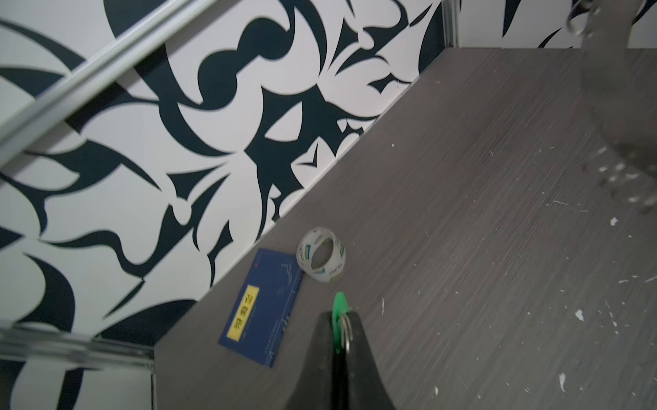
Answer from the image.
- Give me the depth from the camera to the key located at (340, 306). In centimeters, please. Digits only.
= 9.8
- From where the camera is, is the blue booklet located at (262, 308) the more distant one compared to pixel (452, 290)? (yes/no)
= yes
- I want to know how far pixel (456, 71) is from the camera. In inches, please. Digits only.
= 25.2
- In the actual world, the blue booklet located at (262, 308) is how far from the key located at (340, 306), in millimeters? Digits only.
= 414
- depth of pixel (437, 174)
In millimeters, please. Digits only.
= 477
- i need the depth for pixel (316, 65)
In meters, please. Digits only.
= 0.540
